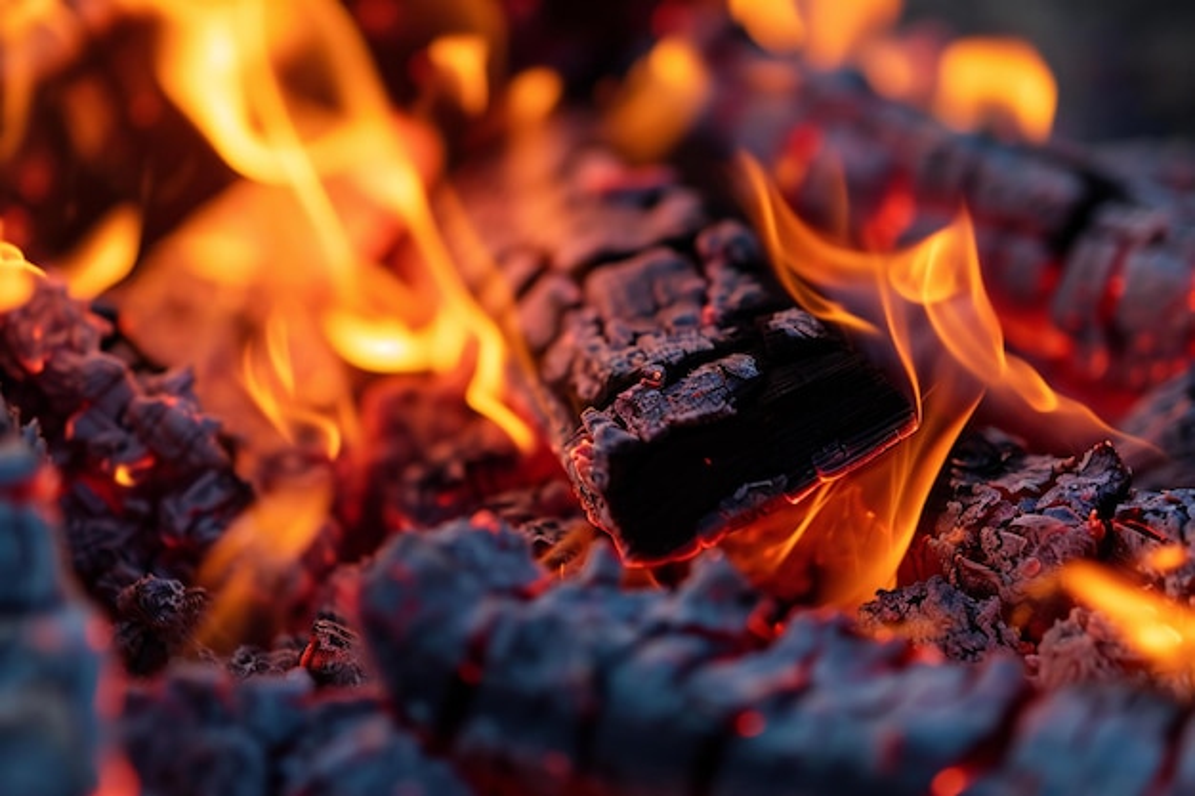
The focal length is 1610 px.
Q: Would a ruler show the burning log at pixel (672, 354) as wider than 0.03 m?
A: Yes
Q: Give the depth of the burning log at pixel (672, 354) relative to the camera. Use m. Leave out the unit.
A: 0.466
